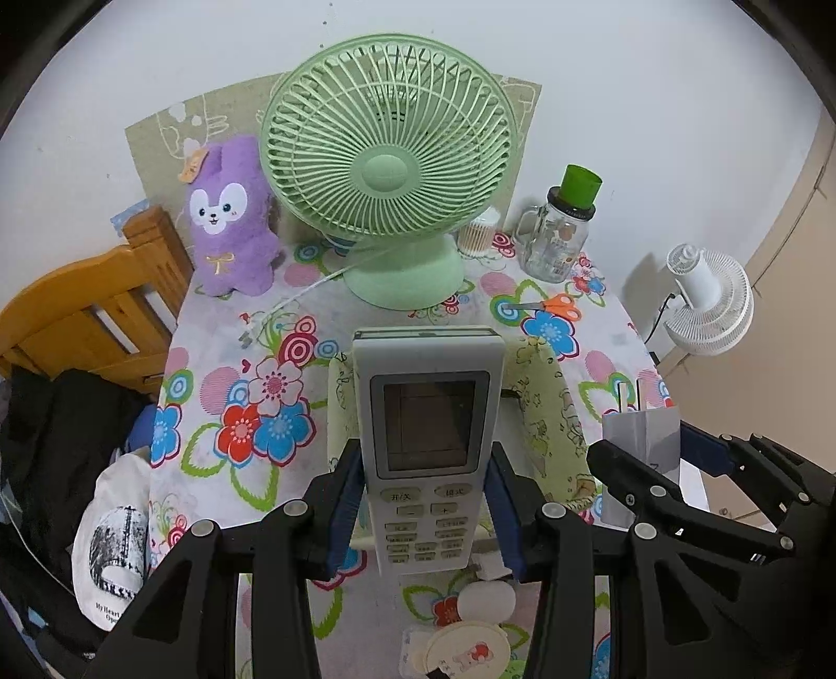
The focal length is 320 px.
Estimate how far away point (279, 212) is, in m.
0.416
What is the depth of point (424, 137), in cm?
18.7
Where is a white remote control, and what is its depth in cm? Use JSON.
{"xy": [428, 387], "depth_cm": 9.1}
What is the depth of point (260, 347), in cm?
36.4
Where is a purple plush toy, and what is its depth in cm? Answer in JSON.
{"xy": [236, 246], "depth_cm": 34.0}
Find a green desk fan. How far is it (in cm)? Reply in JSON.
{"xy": [390, 138], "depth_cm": 18.6}
